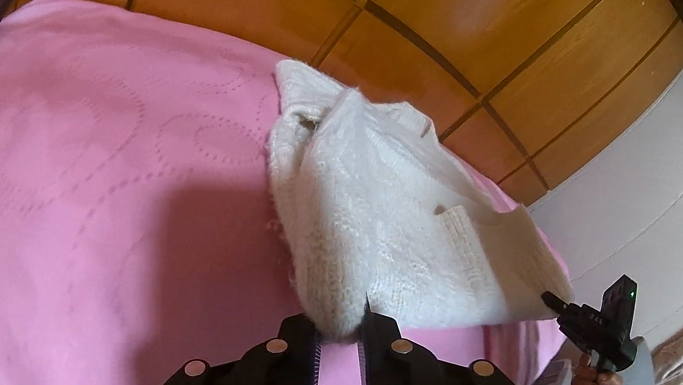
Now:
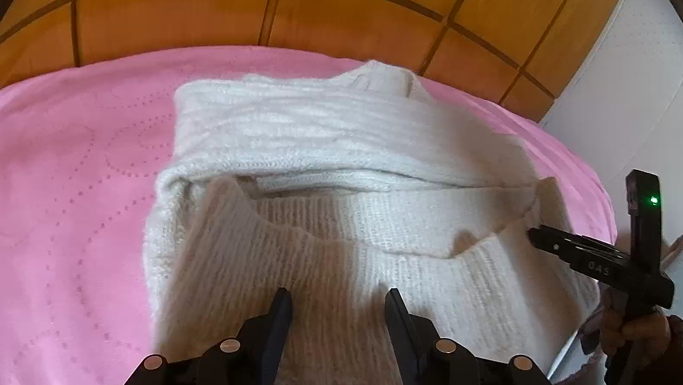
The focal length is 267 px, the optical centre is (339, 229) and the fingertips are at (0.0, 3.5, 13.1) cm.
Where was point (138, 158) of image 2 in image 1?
[193, 163]
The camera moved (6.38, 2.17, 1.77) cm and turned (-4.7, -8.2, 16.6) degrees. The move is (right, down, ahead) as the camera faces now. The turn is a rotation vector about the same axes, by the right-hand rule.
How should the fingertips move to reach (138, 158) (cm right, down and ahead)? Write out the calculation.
In image 1: (193, 163)
Lens distortion: too large to triangulate
Depth by eye ≈ 15.4 cm
Right of the camera ≈ -15.2 cm
Down from the camera ≈ -5.3 cm
Offset = (right, down, depth) − fingertips = (-15.2, -5.3, 15.4) − (0.0, 3.5, 13.1) = (-15.2, -8.8, 2.3) cm
Between the fingers? no
